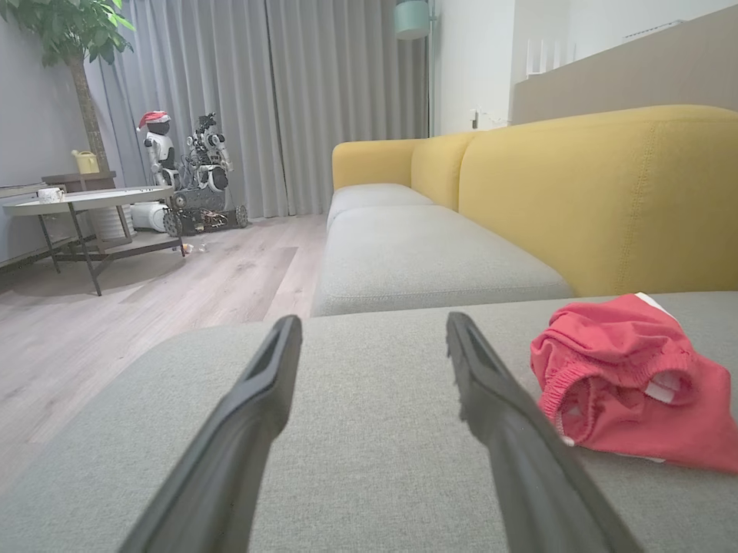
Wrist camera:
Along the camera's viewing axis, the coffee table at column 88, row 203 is 1.73 metres out.
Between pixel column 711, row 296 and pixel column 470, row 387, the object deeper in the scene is pixel column 711, row 296.
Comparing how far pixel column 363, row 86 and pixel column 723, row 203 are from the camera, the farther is pixel column 363, row 86.
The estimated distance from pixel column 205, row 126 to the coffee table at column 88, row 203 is 1.83 metres.
